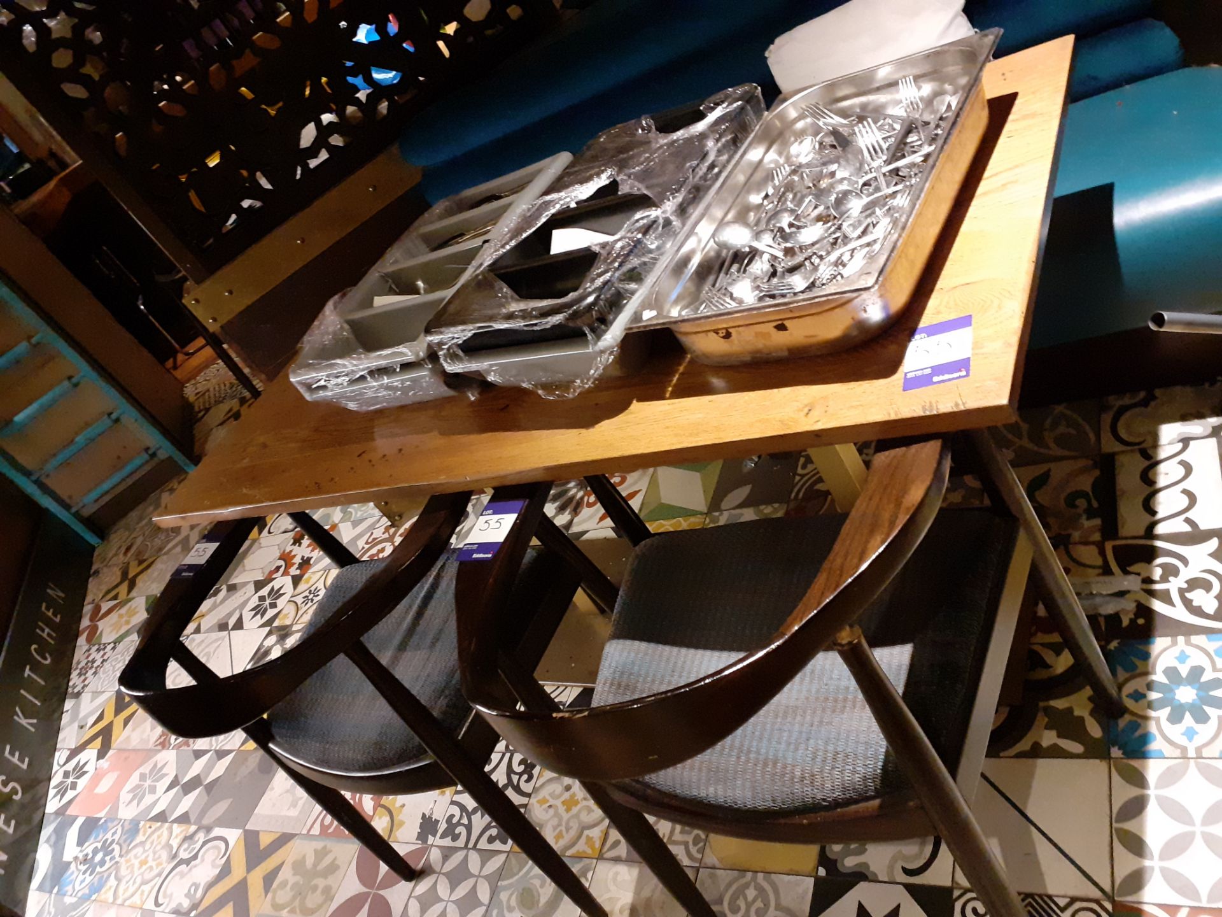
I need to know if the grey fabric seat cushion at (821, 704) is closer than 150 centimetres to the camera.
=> Yep.
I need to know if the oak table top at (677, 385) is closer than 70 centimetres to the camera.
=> Nope.
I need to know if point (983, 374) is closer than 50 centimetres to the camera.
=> Nope.
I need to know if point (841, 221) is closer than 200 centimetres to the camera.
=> Yep.
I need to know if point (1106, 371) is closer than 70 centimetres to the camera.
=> Nope.
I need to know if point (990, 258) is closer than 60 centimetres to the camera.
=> Nope.
